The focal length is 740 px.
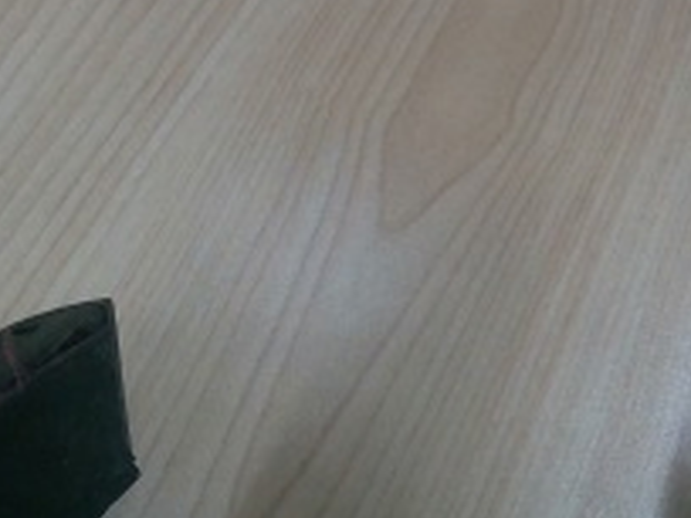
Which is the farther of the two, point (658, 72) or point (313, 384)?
point (658, 72)

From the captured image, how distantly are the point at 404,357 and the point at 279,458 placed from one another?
2.7 centimetres

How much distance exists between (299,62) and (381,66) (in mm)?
18

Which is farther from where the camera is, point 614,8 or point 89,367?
point 614,8

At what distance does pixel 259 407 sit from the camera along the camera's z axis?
0.124 meters

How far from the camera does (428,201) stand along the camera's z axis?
0.139 m

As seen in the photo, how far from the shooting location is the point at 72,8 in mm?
180

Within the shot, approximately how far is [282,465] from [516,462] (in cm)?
3.8

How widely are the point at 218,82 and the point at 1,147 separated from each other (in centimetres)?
4.7

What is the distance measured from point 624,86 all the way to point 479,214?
4.2cm

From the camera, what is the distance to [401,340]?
12.6 cm

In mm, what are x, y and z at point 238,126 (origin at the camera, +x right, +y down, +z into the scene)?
(-21, -27, 155)

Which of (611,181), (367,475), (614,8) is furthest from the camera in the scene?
(614,8)

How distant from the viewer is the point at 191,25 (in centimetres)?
17.2

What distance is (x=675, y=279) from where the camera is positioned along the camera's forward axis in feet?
0.408

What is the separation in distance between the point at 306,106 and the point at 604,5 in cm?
6.8

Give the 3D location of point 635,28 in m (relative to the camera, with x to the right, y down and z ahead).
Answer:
(0.061, -0.049, 0.154)

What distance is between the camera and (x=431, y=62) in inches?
6.16

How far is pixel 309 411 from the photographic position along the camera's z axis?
12.2 centimetres

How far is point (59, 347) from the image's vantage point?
0.080 m

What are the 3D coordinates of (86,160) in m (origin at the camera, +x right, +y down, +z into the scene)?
(-0.052, -0.020, 0.156)

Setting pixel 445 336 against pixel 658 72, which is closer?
pixel 445 336

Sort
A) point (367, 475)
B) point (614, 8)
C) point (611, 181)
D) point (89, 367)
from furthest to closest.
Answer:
1. point (614, 8)
2. point (611, 181)
3. point (367, 475)
4. point (89, 367)
